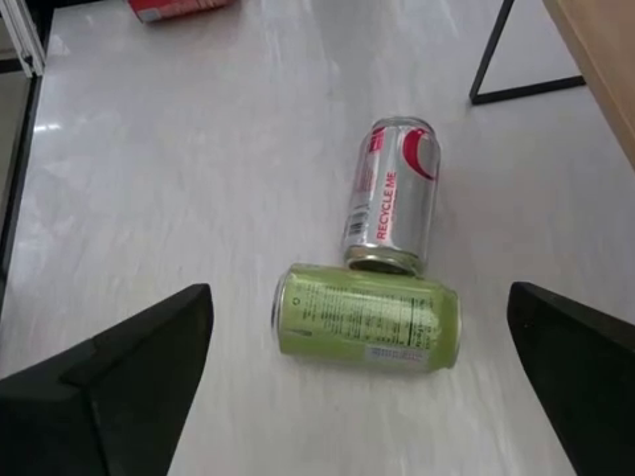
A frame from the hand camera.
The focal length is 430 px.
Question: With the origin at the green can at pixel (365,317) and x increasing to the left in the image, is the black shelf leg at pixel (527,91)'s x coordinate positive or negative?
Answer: negative

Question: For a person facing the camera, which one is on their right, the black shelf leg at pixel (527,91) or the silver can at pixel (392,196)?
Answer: the silver can

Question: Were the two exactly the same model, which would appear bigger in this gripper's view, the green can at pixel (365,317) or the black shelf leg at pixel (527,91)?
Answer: the green can

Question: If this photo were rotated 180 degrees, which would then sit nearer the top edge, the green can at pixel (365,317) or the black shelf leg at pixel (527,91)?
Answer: the green can

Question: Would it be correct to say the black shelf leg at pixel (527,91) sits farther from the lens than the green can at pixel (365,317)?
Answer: yes

